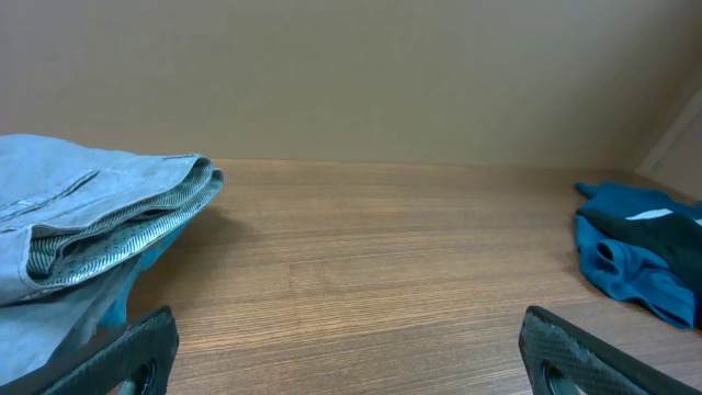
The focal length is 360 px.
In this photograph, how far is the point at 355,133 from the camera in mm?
636

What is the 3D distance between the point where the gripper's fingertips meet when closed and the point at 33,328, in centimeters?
21.7

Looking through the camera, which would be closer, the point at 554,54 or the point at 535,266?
the point at 535,266

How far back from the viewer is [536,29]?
0.63 meters

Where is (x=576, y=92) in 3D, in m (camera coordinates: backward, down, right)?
(-0.729, -0.219, 0.464)

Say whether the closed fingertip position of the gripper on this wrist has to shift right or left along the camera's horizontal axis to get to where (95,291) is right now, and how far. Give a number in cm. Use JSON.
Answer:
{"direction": "left", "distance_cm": 17.2}

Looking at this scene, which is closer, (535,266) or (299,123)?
(535,266)

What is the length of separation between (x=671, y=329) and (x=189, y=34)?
0.70 meters

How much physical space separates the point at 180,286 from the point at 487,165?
2.121 ft

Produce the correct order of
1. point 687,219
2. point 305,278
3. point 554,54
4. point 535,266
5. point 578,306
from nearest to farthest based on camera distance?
point 305,278 → point 578,306 → point 535,266 → point 687,219 → point 554,54

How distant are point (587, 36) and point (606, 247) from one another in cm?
44.1

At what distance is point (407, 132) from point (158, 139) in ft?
1.38

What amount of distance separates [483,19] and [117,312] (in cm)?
64.1

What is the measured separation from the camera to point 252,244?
40.3 centimetres

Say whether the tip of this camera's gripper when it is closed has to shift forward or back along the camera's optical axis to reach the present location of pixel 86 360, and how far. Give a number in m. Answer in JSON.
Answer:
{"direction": "back", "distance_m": 0.031}

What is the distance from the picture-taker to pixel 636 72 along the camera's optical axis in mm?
745

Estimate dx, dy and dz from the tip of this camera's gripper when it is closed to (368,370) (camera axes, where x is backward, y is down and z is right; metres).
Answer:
(-0.191, 0.105, 0.014)

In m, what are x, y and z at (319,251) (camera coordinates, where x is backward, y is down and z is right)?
(-0.411, 0.061, -0.037)

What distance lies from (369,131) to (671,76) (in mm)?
707

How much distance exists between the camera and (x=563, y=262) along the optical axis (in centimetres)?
48.1

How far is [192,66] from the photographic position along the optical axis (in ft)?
1.66

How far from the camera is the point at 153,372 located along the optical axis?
0.276 feet

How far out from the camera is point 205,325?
297 mm

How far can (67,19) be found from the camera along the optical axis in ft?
1.45

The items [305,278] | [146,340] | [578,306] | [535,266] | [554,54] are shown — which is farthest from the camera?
[554,54]

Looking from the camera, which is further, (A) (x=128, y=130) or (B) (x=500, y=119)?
(B) (x=500, y=119)

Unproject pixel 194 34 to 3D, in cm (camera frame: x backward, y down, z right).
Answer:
(-48.8, -22.6, -21.7)
